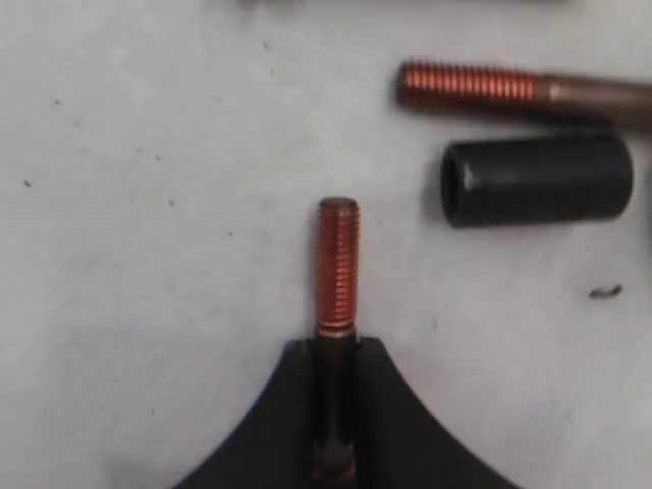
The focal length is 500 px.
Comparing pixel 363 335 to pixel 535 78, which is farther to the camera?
pixel 363 335

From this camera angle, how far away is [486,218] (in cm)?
10.0

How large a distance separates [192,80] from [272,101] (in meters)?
0.017

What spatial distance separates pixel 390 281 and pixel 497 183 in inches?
1.38

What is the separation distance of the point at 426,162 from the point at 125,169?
2.56 inches

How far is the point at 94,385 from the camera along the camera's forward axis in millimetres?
122

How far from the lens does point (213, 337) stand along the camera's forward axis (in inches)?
4.72

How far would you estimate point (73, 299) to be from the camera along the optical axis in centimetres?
11.6

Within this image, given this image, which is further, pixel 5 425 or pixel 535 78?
pixel 5 425

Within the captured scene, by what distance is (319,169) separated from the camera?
0.360 ft

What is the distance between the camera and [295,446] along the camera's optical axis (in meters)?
0.079

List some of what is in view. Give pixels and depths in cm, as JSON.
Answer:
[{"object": "bolt", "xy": [337, 260], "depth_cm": 10.6}]

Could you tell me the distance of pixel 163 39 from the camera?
0.101 m

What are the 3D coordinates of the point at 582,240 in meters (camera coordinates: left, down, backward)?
(-0.058, 0.004, -0.117)

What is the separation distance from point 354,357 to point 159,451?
5.8 cm

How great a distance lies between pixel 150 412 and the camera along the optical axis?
124 millimetres

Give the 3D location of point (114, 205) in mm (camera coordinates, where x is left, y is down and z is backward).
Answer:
(48, -4, -110)
